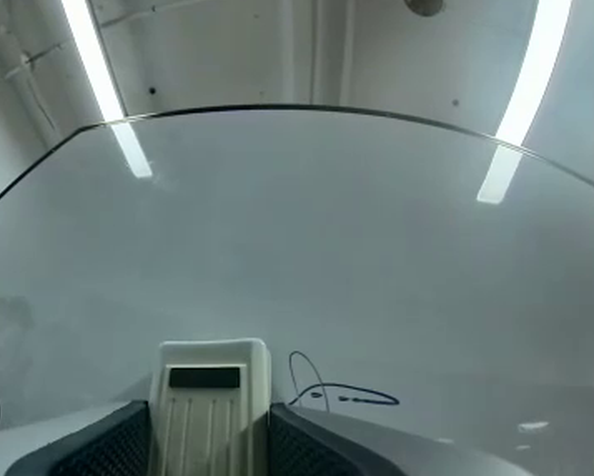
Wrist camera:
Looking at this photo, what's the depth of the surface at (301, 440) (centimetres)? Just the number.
6.9
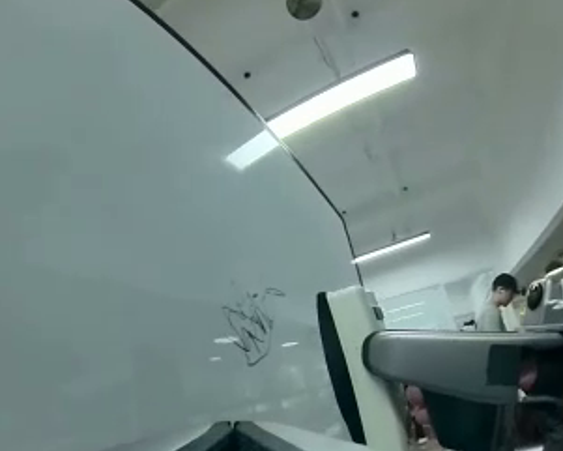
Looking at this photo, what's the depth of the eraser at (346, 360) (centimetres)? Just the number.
14.6
